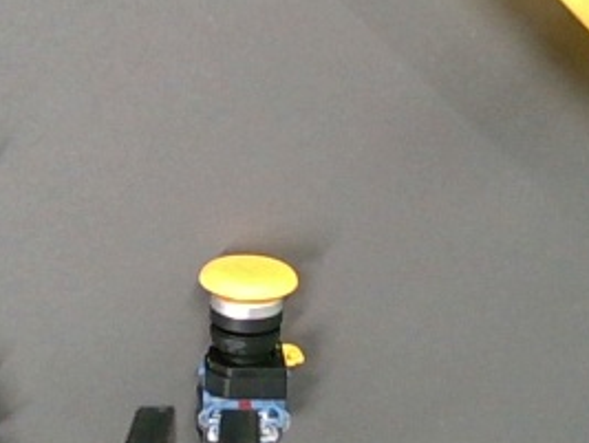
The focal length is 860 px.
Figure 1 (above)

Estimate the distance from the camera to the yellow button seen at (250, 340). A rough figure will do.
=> 340 millimeters
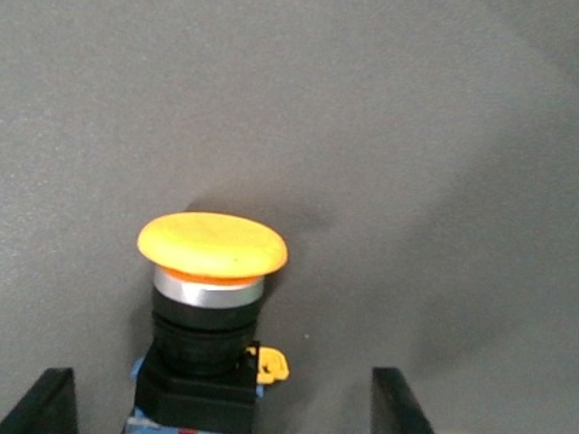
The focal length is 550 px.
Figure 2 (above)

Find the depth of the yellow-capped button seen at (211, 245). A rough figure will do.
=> 134 millimeters
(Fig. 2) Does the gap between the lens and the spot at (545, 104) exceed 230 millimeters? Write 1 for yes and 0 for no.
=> 0
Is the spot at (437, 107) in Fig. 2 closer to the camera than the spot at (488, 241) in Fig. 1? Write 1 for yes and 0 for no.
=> 1
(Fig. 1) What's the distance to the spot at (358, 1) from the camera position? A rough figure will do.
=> 341 millimeters
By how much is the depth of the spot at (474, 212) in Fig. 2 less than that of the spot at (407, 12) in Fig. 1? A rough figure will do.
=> 179 millimeters
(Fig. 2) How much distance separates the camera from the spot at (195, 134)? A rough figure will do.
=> 158 millimeters
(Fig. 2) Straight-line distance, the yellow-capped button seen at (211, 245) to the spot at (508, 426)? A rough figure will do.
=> 115 millimeters
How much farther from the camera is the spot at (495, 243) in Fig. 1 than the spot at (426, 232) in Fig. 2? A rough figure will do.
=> 207 millimeters
